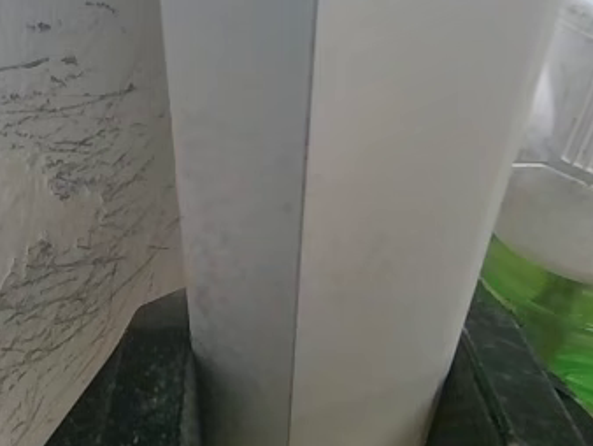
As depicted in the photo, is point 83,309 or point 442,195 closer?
point 442,195

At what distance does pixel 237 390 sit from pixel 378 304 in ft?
0.061

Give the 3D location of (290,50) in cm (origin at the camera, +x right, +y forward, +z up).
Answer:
(-0.1, 5.1, 1.3)

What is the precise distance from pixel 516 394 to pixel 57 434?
0.043 meters

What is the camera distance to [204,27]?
0.171ft

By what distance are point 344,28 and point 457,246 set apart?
21 mm

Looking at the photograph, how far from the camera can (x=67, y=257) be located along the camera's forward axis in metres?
0.156

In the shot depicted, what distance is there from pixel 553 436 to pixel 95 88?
114 millimetres

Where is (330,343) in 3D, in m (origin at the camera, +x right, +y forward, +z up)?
(0.003, 0.064, -0.011)

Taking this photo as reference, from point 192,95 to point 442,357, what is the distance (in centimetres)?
3.5

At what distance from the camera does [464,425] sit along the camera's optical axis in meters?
0.068

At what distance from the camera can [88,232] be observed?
0.160 metres

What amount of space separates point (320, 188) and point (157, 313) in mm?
33

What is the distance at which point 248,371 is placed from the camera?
0.068 metres

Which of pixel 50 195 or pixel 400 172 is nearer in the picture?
pixel 400 172

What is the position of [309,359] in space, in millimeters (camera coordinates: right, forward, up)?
(1, 66, -13)

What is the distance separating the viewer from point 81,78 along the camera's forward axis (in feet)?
0.452

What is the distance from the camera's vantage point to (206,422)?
76 millimetres

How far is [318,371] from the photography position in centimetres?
6.6

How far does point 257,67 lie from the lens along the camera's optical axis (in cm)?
5.2

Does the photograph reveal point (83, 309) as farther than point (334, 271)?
Yes
